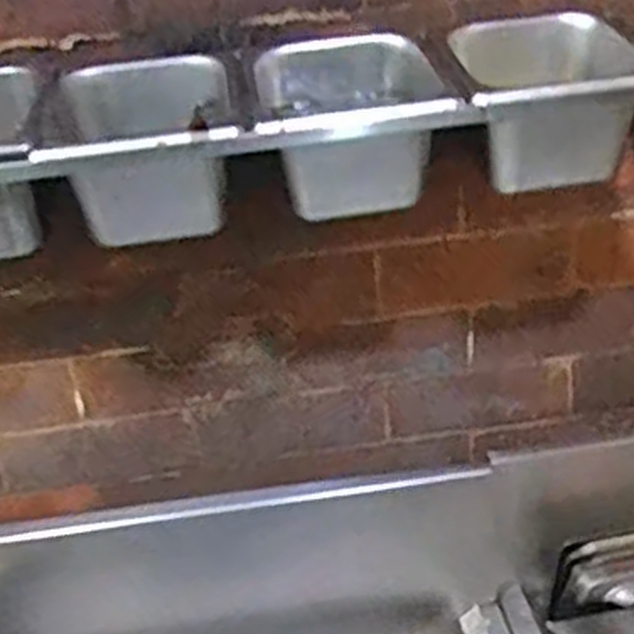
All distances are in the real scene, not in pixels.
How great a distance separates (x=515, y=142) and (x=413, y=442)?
449mm

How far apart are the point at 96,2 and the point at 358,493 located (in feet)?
1.771

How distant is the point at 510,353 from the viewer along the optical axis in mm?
1028

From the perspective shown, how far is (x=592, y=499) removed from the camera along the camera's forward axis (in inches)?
41.67

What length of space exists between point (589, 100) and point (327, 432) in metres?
0.484

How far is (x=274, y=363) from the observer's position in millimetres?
1007

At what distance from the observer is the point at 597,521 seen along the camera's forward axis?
107.8 centimetres

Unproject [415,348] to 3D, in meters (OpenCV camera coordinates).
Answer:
(0.107, 0.034, 1.011)

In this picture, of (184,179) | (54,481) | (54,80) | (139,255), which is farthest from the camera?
(54,481)

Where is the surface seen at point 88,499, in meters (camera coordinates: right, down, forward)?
(-0.251, 0.202, 1.030)

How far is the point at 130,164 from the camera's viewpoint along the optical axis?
2.253 ft

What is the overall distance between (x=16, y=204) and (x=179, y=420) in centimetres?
37.7

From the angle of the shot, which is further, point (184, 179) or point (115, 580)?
point (115, 580)

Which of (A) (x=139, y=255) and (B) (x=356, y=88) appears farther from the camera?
(A) (x=139, y=255)

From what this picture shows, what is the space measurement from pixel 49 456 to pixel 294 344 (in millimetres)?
288

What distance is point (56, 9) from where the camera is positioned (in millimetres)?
820

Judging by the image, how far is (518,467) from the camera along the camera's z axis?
1017 mm

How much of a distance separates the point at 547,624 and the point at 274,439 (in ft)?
1.254

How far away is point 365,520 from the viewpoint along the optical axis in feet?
3.326

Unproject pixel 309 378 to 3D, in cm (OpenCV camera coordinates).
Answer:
(-0.8, 6.7, 101.5)

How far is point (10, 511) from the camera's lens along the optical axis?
102.0 centimetres

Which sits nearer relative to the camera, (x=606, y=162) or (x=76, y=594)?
(x=606, y=162)

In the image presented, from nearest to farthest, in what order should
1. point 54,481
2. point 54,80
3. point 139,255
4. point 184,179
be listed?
point 184,179, point 54,80, point 139,255, point 54,481
